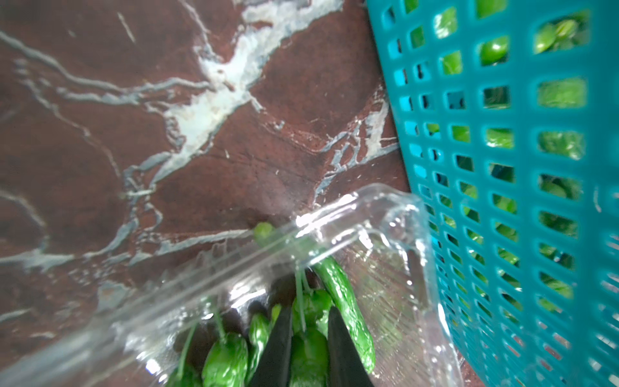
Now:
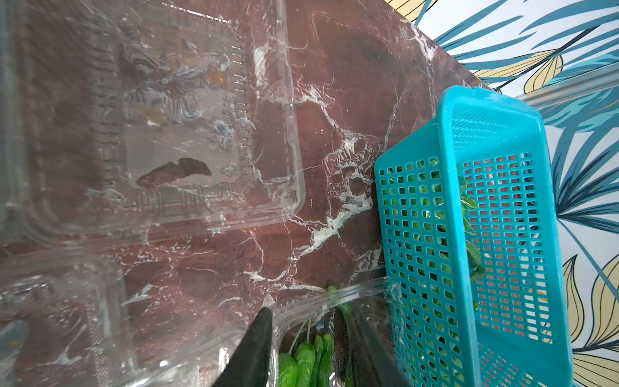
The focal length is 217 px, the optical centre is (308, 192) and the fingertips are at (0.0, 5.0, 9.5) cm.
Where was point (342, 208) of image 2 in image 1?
[245, 22]
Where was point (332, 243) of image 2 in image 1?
[242, 128]
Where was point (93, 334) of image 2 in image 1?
out of view
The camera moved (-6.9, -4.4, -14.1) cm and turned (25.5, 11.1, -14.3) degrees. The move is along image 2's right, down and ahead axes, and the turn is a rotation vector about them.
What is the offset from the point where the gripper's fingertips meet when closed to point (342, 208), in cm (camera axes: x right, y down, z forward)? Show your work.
Match in image 1: (245, 22)
Lens distortion: small
Without the rotation = (245, 22) rotated by (-25.5, -11.1, 14.3) degrees = (242, 126)
Shift in x = 242 − 342 = -100 px
Pixels from centre = 242 − 308 = -66 px
Depth = (focal length × move right − pixels from centre × move ahead) ÷ shift = (217 × (-6.9) − (-66) × (-14.1)) ÷ (-100) = (-1497.3 − 930.6) ÷ (-100) = -2427.9 ÷ (-100) = 24.3 cm
Right of the camera ≈ 3.8 cm
Down from the camera ≈ 1.6 cm
From the fingertips = (right, down, depth) − fingertips = (3.8, 1.6, 24.3) − (0.0, 5.0, 9.5) = (3.8, -3.4, 14.8) cm
Between the fingers? no
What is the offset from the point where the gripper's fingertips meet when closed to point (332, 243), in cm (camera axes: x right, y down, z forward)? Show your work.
Match in image 1: (242, 128)
Lens distortion: small
Without the rotation = (242, 128) rotated by (-25.5, -11.1, 14.3) degrees = (204, 205)
Shift in x = 204 − 332 = -128 px
Pixels from centre = 204 − 308 = -104 px
Depth = (focal length × move right − pixels from centre × move ahead) ÷ shift = (217 × (-6.9) − (-104) × (-14.1)) ÷ (-128) = (-1497.3 − 1466.4) ÷ (-128) = -2963.7 ÷ (-128) = 23.2 cm
Right of the camera ≈ 2.5 cm
Down from the camera ≈ 5.1 cm
From the fingertips = (right, down, depth) − fingertips = (2.5, 5.1, 23.2) − (0.0, 5.0, 9.5) = (2.5, 0.1, 13.7) cm
Between the fingers? no
